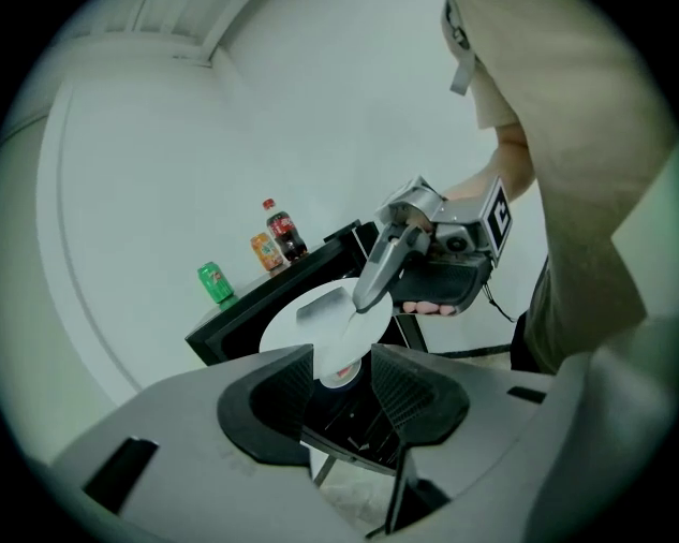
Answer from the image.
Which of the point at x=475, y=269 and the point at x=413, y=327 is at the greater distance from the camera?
the point at x=413, y=327
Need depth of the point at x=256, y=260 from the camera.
approximately 23.1 inches
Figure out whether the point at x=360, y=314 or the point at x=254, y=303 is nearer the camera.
the point at x=360, y=314
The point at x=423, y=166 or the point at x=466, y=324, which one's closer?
the point at x=423, y=166
